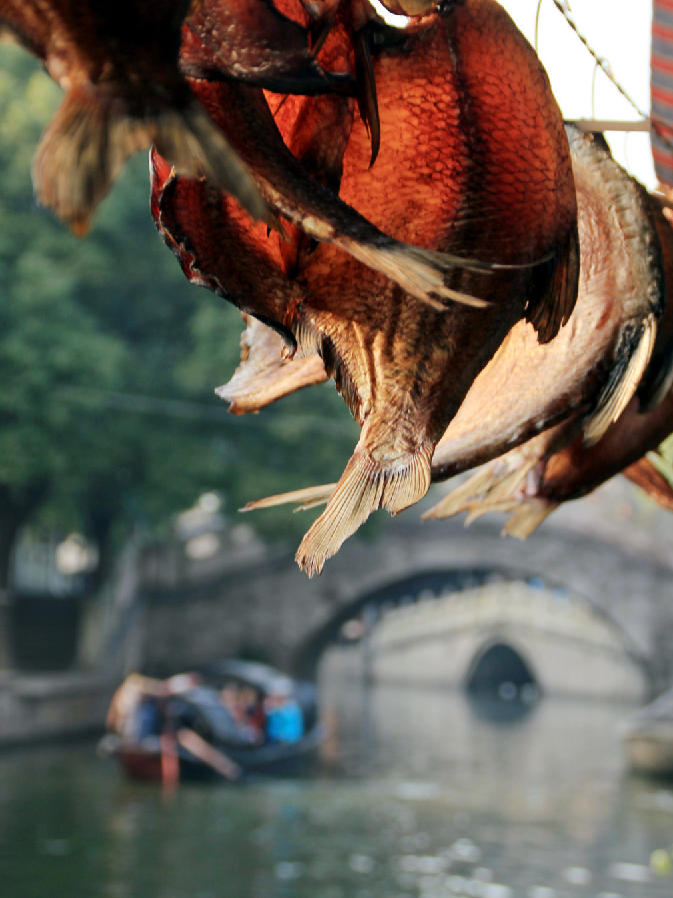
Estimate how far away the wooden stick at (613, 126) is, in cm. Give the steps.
Endpoints: (566, 122), (650, 122)
Real size ≈ 17.9 cm
Size in the image = 650 − 566 = 84 px
Focal length ≈ 1220 px
Depth = focal length × real size / size in the image = 1220 × 17.9 / 84 = 260.0 cm
